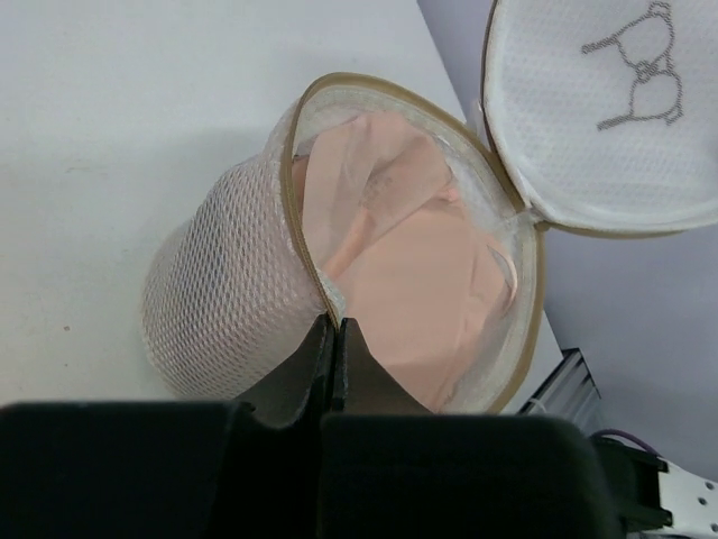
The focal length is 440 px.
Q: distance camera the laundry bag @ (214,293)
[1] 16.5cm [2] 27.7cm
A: 1
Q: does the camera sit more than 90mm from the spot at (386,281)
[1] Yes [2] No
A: 1
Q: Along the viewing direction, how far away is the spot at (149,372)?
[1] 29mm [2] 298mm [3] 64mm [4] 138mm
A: 2
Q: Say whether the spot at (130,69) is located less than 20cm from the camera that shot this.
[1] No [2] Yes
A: 1
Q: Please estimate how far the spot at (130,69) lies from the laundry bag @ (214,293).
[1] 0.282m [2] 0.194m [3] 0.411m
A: 1
